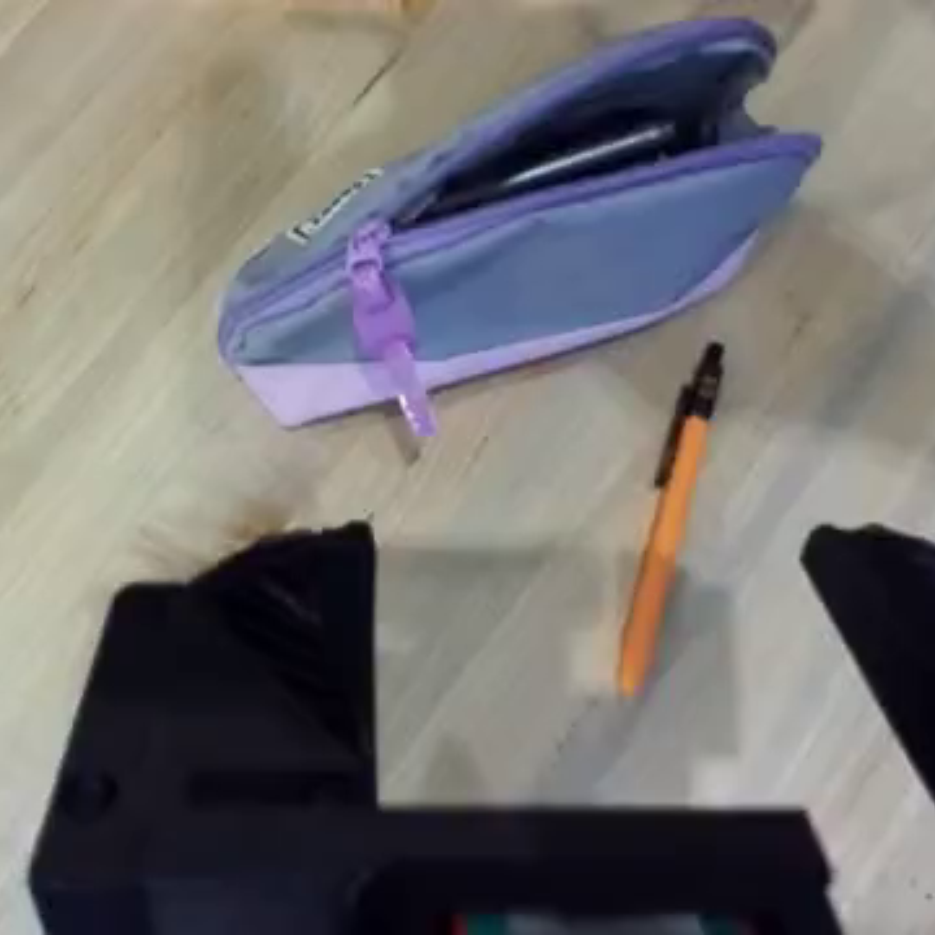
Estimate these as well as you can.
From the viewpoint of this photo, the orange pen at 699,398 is 38.4 centimeters away.
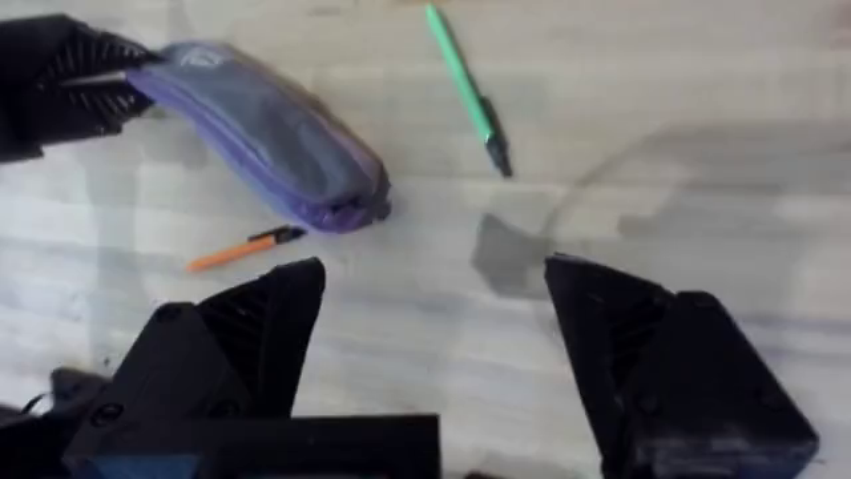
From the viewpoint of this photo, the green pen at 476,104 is 35.6 centimeters away.
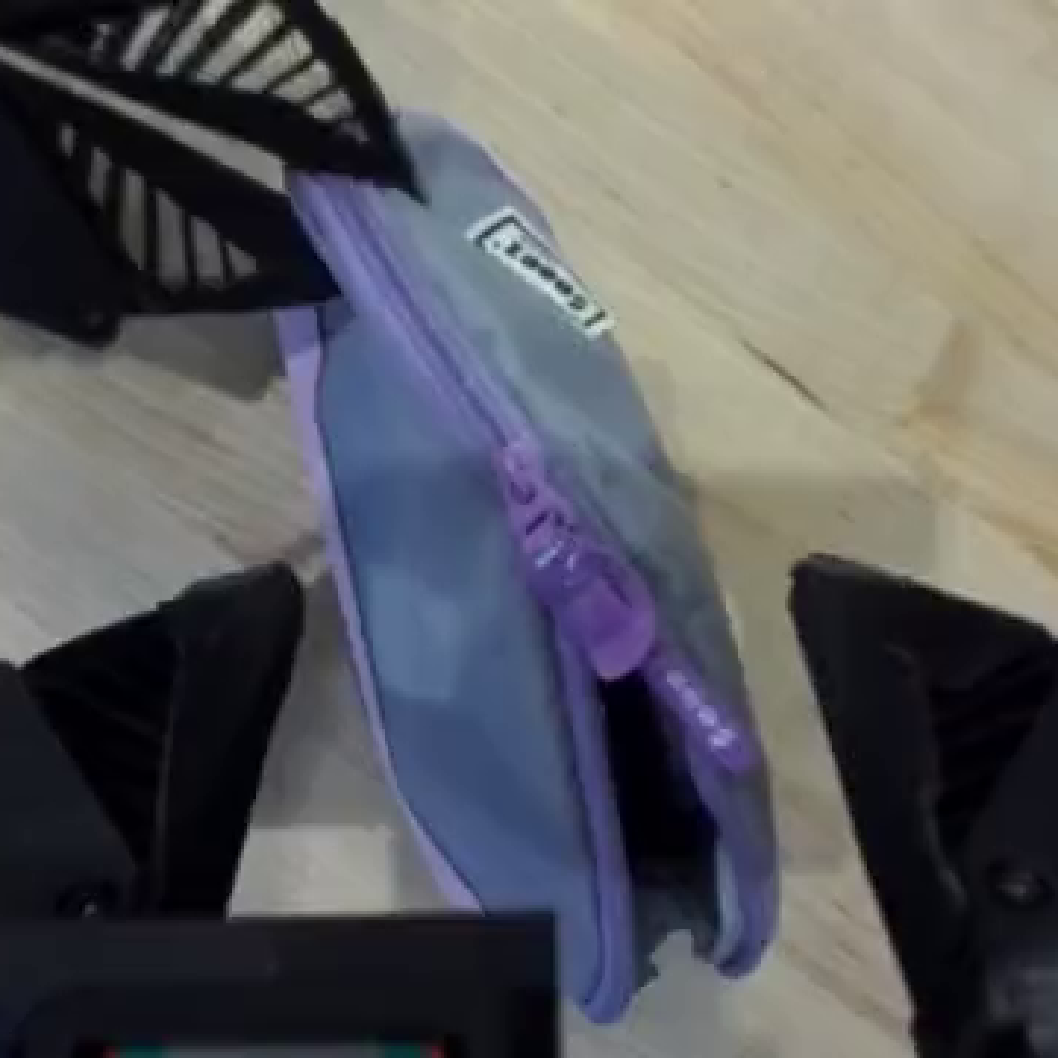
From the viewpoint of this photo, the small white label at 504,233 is 24.3 centimeters away.
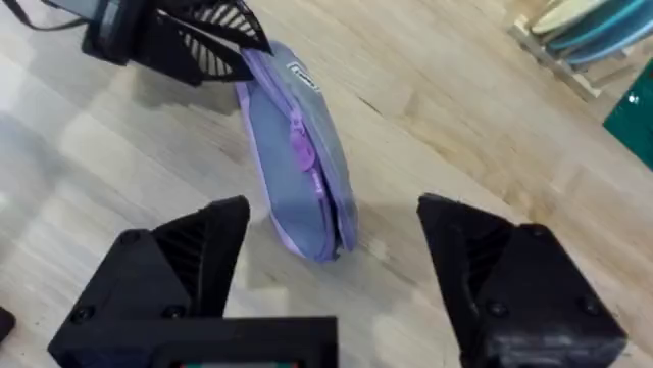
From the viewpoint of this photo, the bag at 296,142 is 30.0 centimeters away.
